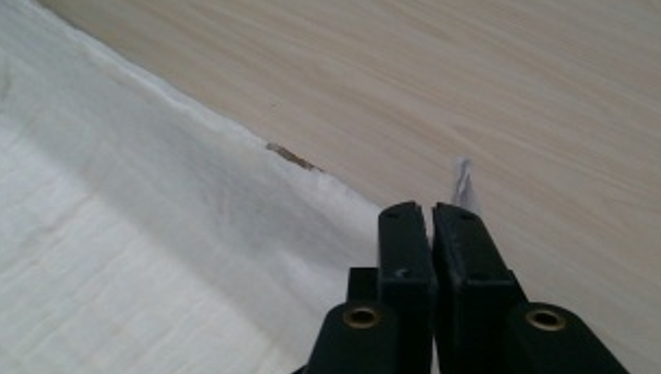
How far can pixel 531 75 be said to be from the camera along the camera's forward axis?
0.780 feet

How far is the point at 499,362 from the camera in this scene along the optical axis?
2.75 inches

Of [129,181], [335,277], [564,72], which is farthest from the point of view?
[564,72]

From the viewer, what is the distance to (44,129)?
23.8 cm

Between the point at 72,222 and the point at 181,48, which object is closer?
the point at 72,222

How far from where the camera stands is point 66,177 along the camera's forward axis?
0.728 ft

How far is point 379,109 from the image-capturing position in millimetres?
231

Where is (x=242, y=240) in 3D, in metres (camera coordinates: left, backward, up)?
(0.033, -0.185, -0.021)

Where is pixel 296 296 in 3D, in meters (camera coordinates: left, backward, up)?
(0.012, -0.172, -0.040)

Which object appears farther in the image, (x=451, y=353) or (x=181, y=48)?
(x=181, y=48)

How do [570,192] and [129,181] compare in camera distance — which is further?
[129,181]

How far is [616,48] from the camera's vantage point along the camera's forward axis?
0.245 m

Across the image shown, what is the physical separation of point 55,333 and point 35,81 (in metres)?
0.132

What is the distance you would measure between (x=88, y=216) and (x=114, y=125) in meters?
0.042

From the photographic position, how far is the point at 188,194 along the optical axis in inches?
7.85

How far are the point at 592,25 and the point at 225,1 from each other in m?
0.216

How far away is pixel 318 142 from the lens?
0.221 meters

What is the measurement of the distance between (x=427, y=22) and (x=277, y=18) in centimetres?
8.7

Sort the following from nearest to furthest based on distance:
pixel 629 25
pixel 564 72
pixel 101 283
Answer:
1. pixel 101 283
2. pixel 564 72
3. pixel 629 25

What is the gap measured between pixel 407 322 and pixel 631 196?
0.164m

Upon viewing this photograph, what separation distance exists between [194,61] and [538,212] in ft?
0.627

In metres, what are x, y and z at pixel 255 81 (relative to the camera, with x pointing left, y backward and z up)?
(0.038, -0.250, 0.054)

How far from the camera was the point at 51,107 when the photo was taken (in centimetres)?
24.0
